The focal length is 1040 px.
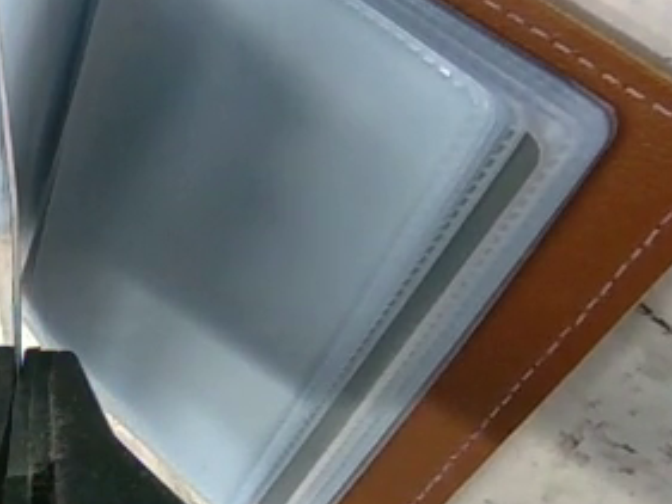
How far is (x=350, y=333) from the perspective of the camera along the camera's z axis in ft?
0.466

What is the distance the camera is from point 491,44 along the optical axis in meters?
0.120

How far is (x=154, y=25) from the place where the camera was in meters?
0.136

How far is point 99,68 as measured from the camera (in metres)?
0.144

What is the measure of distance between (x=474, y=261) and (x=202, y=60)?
0.042 m

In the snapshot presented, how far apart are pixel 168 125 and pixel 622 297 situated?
60 mm

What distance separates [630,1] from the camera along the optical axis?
0.119 m

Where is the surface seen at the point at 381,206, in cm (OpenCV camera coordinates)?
(0.5, -0.6, 13.0)

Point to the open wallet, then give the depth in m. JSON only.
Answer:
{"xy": [273, 134], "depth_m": 0.133}

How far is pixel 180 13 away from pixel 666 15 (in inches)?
2.17

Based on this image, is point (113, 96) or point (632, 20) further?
point (113, 96)

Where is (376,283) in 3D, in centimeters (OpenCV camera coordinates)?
(0.4, 0.4, 13.6)

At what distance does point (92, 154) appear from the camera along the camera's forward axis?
153 mm

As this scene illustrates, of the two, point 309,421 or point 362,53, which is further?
point 309,421

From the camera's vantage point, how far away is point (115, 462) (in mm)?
95

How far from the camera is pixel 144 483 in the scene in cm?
9.1
